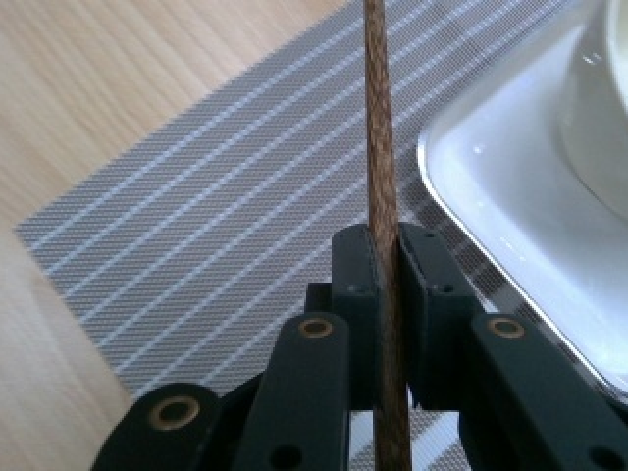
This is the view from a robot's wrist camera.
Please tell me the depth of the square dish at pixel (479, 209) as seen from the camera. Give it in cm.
18.8 cm
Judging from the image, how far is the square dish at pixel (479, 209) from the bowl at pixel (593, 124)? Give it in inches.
2.2 in
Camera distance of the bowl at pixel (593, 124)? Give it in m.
0.146 m
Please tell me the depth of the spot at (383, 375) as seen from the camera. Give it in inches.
3.3 in
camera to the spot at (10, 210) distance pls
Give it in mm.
192 mm
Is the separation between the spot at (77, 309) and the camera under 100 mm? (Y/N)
N
